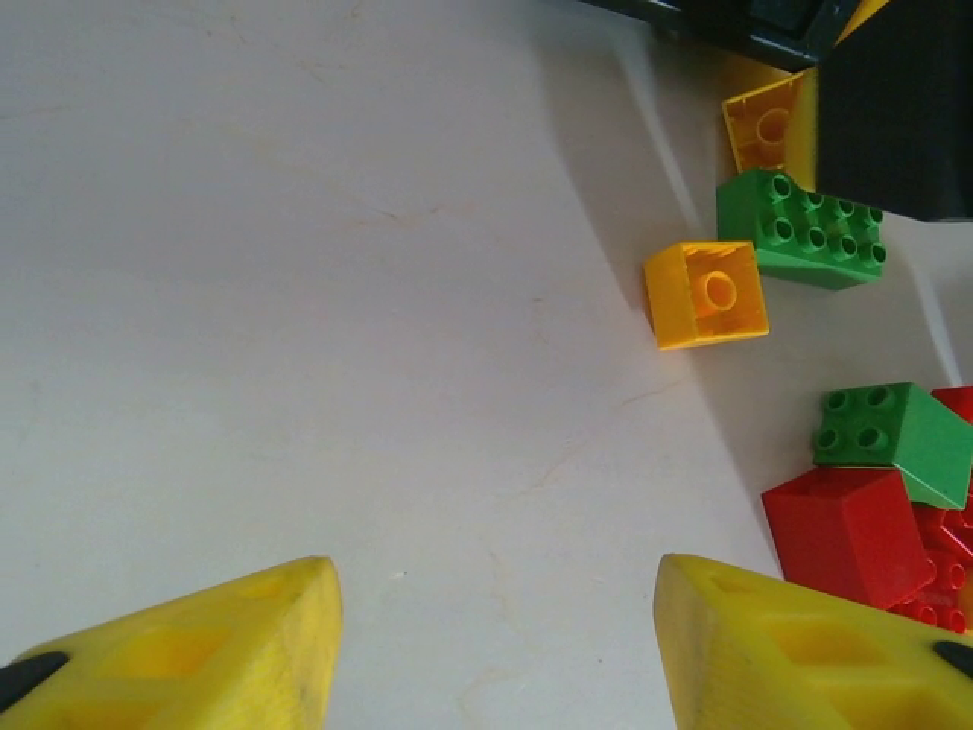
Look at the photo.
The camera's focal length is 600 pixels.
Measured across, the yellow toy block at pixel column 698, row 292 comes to 36 millimeters.
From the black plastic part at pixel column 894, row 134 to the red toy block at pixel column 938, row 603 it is 166 millimeters.
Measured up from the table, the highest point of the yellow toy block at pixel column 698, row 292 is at 22 millimeters.
